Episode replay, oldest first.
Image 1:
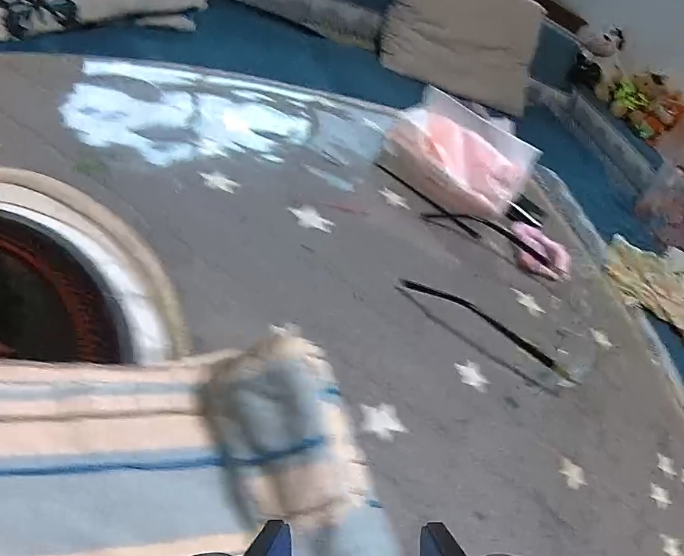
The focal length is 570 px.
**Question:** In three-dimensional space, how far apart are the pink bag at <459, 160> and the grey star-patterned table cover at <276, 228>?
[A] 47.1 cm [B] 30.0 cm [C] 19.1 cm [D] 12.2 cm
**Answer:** C

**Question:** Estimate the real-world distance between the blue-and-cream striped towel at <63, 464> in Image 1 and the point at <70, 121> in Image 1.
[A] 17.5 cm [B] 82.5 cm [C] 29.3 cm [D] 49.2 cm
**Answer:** C

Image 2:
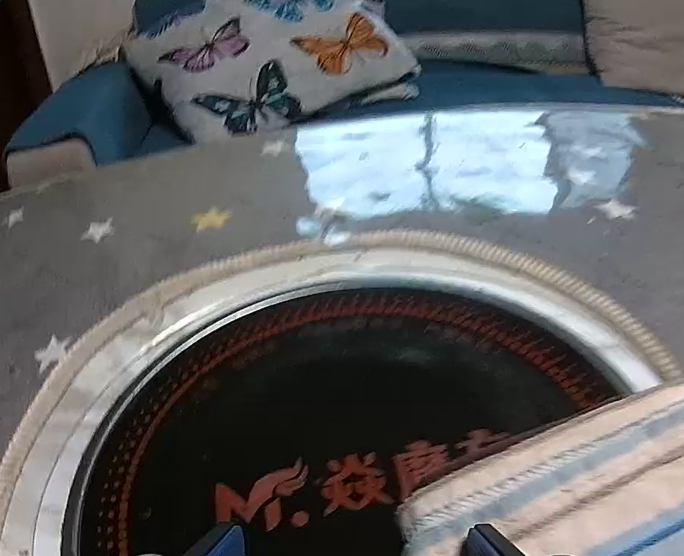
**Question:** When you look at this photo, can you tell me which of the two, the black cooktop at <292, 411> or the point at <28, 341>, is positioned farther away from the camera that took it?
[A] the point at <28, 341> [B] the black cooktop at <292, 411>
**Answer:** A

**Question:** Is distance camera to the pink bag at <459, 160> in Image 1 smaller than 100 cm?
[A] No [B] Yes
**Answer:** B

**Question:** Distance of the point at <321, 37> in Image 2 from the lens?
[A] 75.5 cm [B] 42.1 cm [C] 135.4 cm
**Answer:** C

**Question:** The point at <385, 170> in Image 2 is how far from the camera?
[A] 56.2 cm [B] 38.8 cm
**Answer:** B

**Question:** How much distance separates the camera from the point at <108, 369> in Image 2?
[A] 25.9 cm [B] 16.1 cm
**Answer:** A

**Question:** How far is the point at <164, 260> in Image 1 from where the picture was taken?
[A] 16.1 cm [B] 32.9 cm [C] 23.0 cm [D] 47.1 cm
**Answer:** B

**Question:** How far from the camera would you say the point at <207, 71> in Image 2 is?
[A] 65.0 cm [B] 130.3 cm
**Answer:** B

